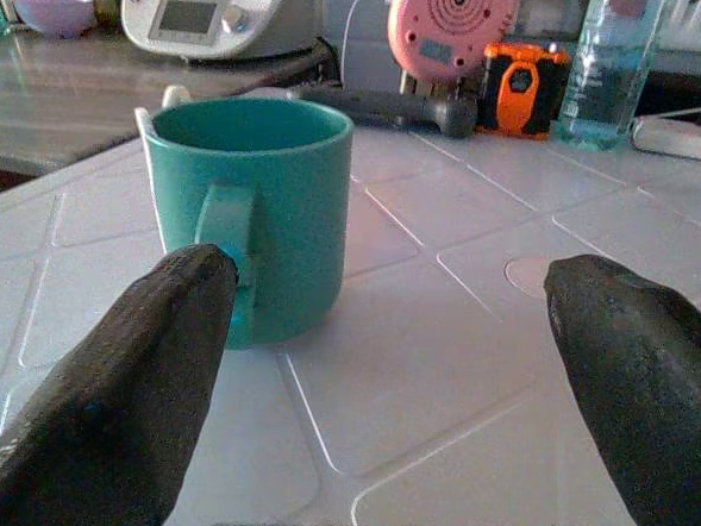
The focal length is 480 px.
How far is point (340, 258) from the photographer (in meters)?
0.208

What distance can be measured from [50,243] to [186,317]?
0.852ft

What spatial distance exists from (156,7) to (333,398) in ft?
2.594

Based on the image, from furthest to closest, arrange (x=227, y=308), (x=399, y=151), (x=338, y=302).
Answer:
(x=399, y=151)
(x=338, y=302)
(x=227, y=308)

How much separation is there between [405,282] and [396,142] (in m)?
0.248

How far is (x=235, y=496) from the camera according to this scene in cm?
15.5

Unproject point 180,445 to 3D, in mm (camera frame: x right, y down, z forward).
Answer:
(-26, 28, 74)

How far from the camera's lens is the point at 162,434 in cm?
6.8

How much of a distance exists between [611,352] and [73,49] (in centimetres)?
102.6

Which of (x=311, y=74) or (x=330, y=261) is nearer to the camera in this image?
(x=330, y=261)

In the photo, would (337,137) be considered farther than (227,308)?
Yes

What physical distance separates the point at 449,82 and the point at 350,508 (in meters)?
0.493

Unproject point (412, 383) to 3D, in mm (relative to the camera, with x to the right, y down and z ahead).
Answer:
(25, 50, 199)

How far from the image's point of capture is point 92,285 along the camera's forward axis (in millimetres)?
249

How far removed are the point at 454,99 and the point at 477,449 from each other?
381mm

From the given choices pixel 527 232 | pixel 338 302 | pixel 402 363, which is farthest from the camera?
pixel 527 232

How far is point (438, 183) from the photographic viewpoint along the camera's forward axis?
38.7cm

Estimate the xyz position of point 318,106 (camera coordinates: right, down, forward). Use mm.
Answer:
(-14, -69, 213)

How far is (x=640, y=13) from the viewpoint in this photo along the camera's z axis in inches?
16.27

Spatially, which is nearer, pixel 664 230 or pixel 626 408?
pixel 626 408

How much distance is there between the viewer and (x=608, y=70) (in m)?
0.443

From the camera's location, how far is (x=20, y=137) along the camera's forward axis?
0.443 m

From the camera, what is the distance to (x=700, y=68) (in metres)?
0.505
